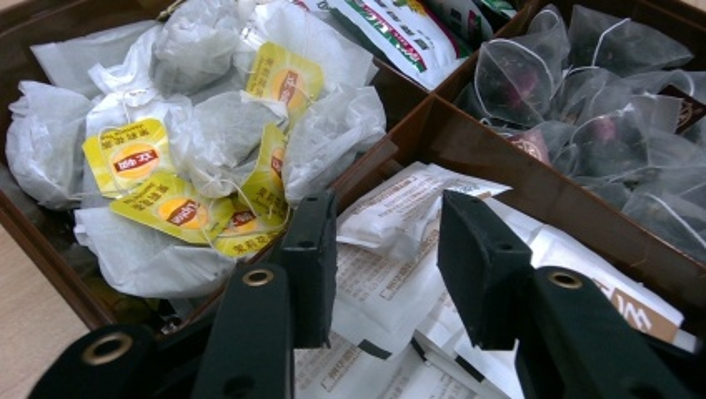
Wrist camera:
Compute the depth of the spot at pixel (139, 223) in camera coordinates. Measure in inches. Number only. 4.3
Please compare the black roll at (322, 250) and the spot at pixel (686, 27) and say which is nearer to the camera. Not in frame
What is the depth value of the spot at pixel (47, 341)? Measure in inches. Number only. 5.1
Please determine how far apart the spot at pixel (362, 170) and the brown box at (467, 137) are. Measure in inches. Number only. 1.8
